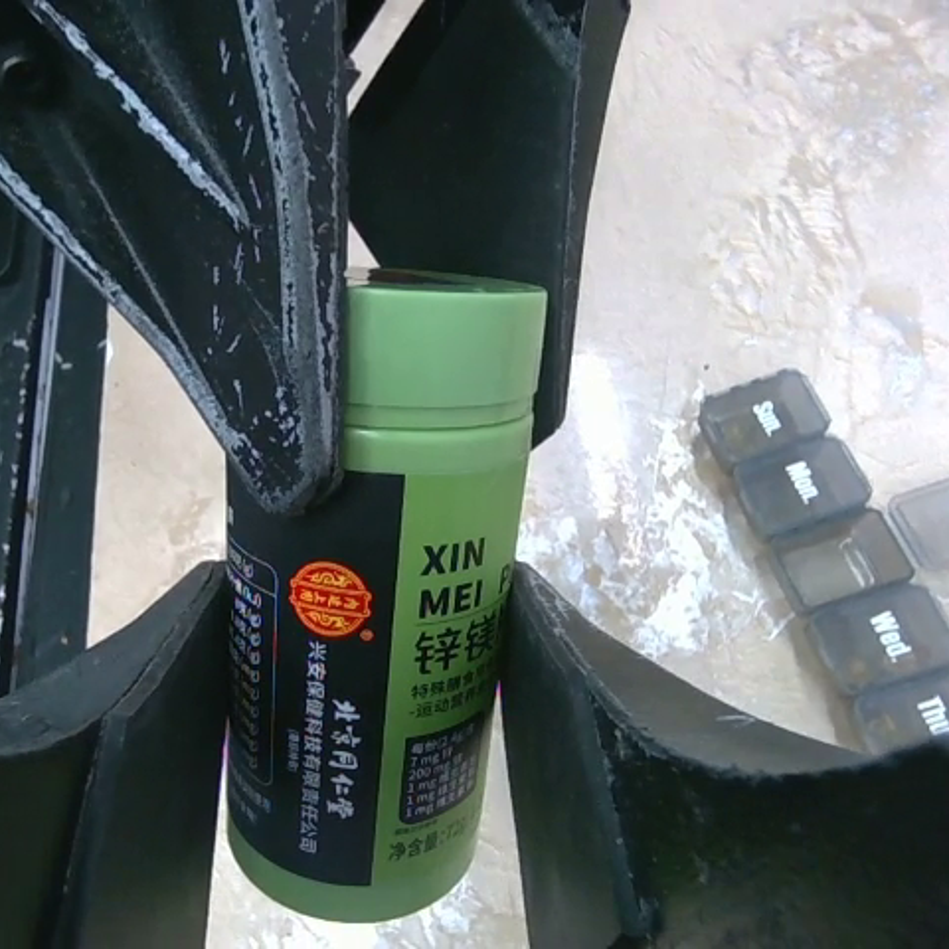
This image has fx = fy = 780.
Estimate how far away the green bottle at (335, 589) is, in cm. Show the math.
Real size ≈ 4.3 cm
Endpoints: (229, 576), (500, 611)
Apparent size = √((500 − 229)² + (611 − 576)²) = 273 px
Depth = focal length × real size ÷ apparent size = 780 × 4.3 ÷ 273 = 12.3 cm
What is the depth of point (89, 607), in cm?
34.0
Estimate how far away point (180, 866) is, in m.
0.10
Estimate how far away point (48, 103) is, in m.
0.10
